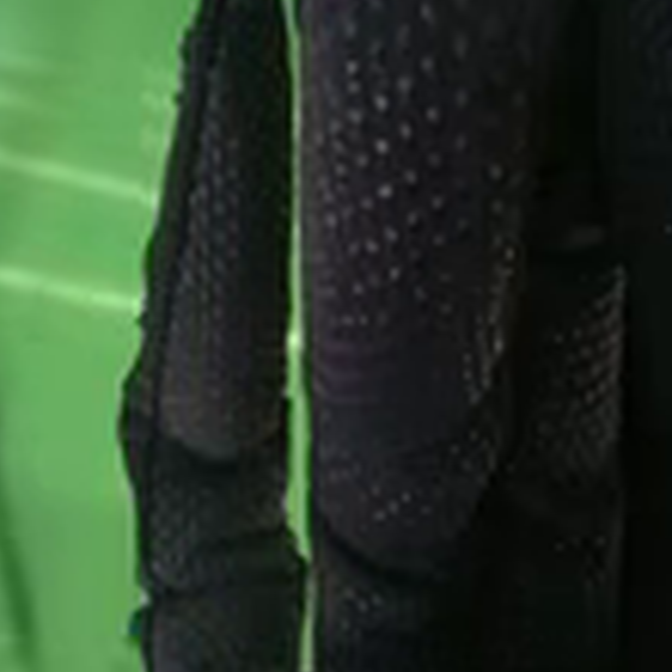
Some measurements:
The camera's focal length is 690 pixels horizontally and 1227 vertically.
Find the depth of pixel (27, 58).

1112 millimetres

How far is pixel (15, 650) from pixel (125, 235)?

463 millimetres

Judging from the image, how far is pixel (3, 137) from pixel (94, 51)?

156 millimetres

Looking at this photo, what's the depth of pixel (94, 51)?

1115 millimetres

